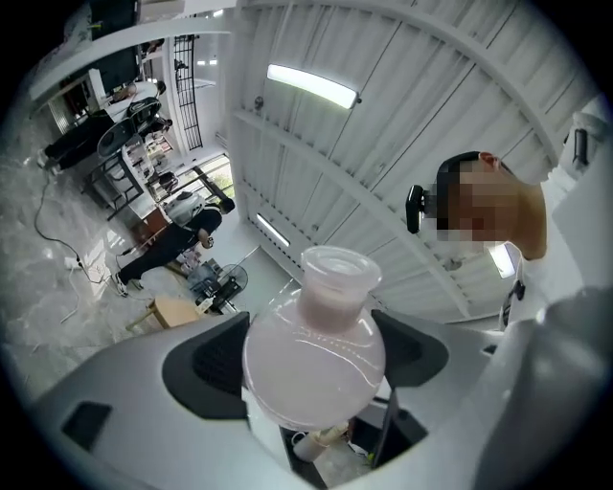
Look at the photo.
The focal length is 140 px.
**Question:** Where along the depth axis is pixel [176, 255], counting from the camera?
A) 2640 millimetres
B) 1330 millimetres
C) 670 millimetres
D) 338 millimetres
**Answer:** B

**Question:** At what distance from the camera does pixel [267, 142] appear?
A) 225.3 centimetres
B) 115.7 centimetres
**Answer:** A

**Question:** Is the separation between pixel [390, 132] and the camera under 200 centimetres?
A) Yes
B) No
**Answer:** A

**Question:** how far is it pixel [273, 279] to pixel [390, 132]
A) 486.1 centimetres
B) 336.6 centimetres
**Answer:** A

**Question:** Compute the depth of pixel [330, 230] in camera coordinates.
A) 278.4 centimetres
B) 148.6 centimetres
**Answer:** A

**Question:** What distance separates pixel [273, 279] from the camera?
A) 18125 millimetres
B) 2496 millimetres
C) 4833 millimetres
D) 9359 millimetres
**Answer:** C

